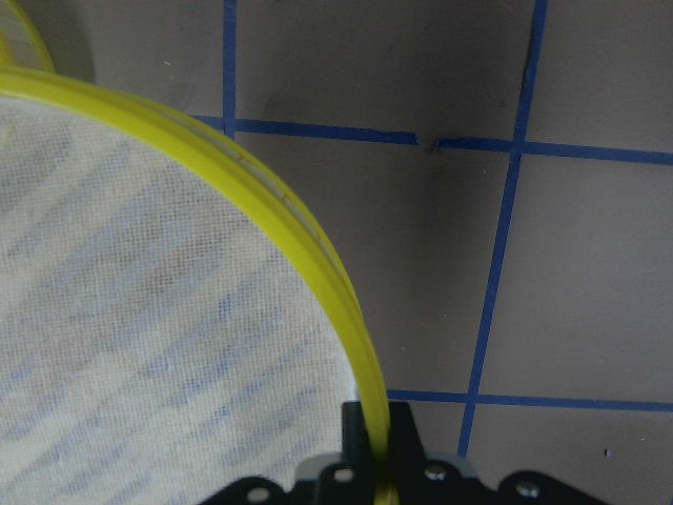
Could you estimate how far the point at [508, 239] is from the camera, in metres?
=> Close to 0.423 m.
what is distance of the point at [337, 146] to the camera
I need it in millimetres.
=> The depth is 396 mm.
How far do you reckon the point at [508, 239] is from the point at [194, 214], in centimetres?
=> About 33.8 cm apart.
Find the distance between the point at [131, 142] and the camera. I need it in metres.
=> It's roughly 0.134 m from the lens.
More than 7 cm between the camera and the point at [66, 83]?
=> Yes
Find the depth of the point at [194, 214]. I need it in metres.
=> I'd estimate 0.142 m.
